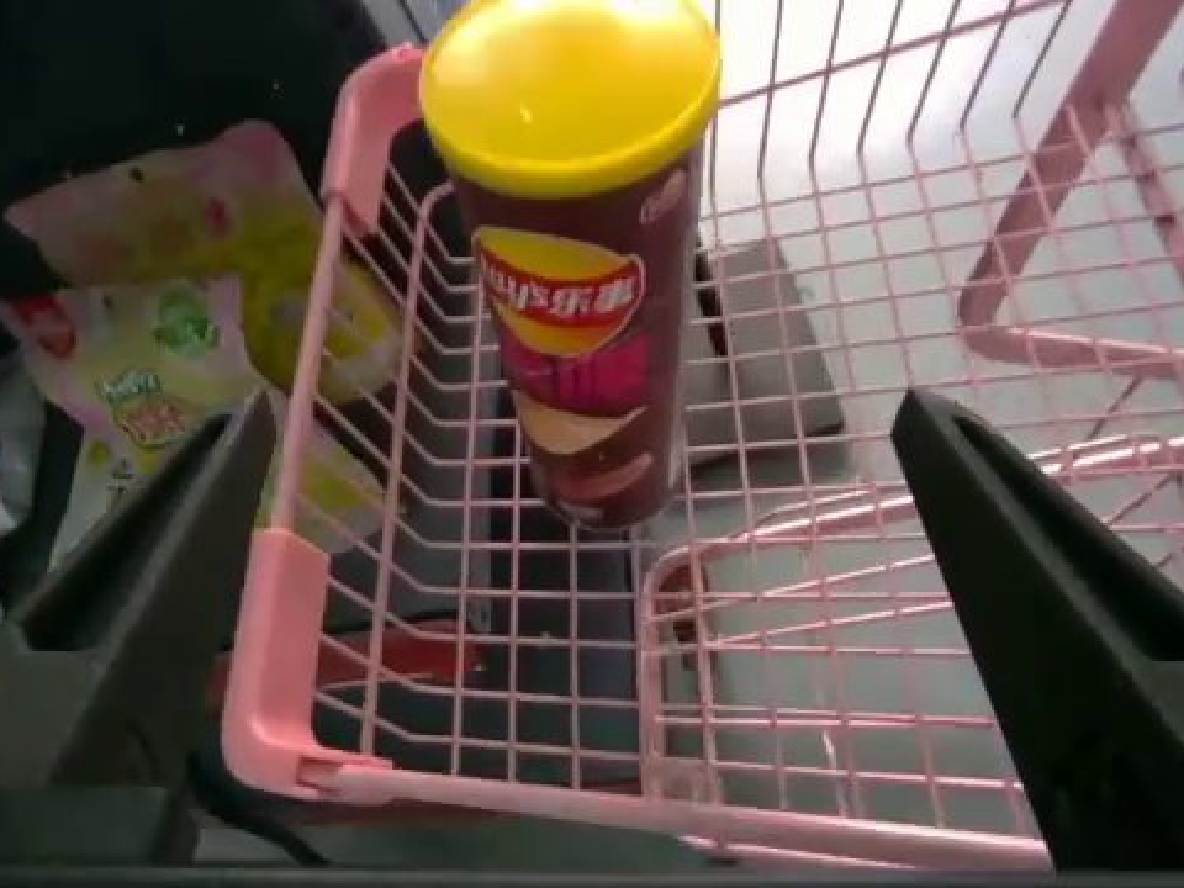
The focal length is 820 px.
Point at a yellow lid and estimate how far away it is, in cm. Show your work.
Position in the image: (566, 82)
Edge pixels: (423, 98), (716, 98)
Span in the image = 716 - 423 = 293 px
Real span ≈ 6.6 cm
Depth = focal length × real span / span in the image = 820 × 6.6 / 293 = 18.5 cm
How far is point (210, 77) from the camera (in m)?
0.407
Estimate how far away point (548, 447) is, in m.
0.294
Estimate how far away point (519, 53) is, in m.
0.190
